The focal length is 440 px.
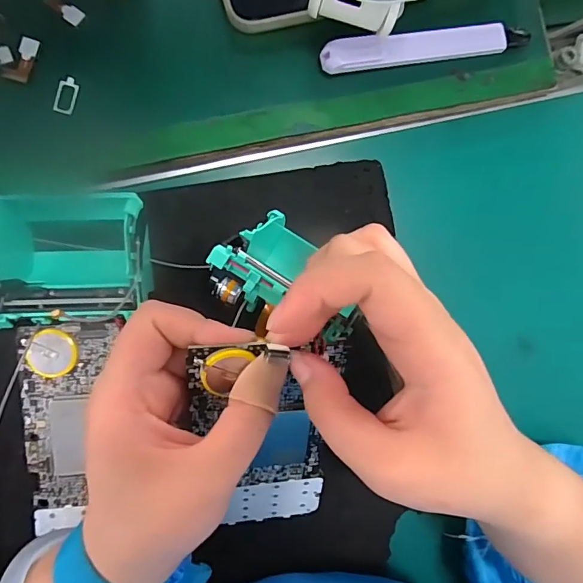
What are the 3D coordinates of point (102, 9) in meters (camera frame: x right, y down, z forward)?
(-0.100, -0.148, 0.231)

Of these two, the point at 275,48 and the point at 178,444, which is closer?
the point at 178,444

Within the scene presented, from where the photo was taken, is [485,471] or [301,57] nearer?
[485,471]

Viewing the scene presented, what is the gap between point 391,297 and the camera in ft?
0.448

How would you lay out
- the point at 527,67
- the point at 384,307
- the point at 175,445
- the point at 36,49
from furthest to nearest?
the point at 527,67, the point at 36,49, the point at 175,445, the point at 384,307

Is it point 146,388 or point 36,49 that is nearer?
point 146,388

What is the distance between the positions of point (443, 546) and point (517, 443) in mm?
139

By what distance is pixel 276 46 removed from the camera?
246 mm

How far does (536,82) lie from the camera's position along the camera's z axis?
0.269 metres

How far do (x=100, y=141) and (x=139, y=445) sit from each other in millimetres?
159

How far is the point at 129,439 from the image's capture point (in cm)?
15.9

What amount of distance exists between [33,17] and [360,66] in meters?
0.172

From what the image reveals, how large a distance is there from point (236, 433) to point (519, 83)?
26.2cm

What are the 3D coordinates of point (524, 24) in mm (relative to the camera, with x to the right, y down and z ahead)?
(143, -164, 269)

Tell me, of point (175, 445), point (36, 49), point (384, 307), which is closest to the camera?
point (384, 307)

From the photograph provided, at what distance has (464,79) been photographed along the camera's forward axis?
262mm

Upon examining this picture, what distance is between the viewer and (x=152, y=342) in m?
0.165

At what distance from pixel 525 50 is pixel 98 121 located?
0.833 ft

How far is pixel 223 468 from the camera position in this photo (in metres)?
0.160

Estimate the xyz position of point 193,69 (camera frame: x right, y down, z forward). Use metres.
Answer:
(-0.053, -0.121, 0.240)

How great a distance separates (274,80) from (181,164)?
0.071 m

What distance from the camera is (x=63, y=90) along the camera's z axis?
0.229 m

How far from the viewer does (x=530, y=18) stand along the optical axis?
0.270m
